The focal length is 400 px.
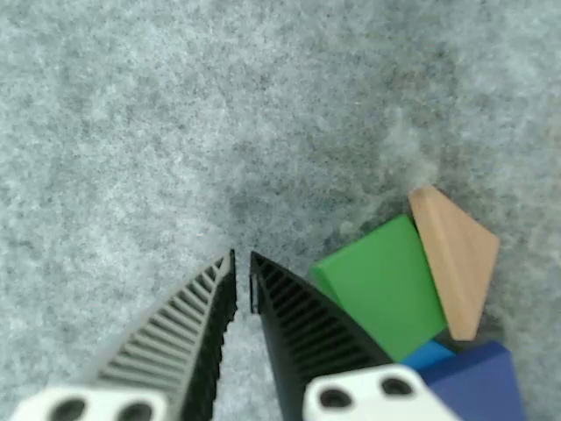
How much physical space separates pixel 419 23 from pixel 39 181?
125 mm

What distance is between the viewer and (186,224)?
0.409 feet

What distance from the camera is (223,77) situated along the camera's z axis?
0.400 feet

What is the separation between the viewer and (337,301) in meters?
0.111

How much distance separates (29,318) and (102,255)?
0.032 m

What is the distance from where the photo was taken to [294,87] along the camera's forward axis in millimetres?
121

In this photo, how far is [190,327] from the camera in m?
0.090

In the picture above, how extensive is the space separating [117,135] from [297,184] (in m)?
0.058

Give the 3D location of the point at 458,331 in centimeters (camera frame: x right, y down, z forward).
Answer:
(5.1, 3.4, 10.9)

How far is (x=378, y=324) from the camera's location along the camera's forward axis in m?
0.110

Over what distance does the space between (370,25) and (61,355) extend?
0.141 meters

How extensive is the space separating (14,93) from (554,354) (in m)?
0.189

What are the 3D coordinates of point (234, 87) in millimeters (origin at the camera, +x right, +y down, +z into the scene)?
(-11, -36, 122)

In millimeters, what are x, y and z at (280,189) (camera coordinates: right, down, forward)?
(3, -5, 123)

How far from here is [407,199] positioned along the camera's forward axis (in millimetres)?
123

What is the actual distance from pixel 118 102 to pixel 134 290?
0.059 metres

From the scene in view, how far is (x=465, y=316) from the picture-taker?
4.24 inches

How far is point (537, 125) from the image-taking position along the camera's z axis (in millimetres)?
122
